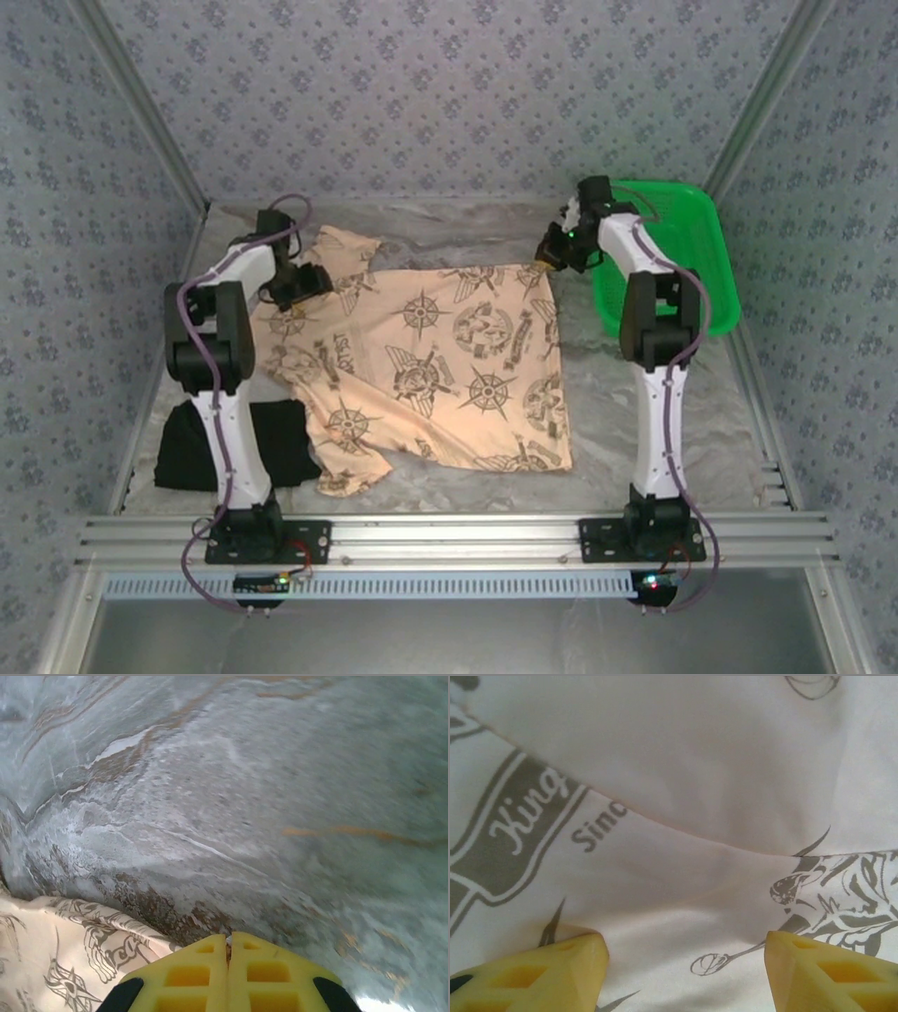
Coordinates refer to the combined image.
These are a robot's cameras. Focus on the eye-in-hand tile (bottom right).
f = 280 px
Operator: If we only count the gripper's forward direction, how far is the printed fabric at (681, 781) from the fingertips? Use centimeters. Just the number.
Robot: 1.7
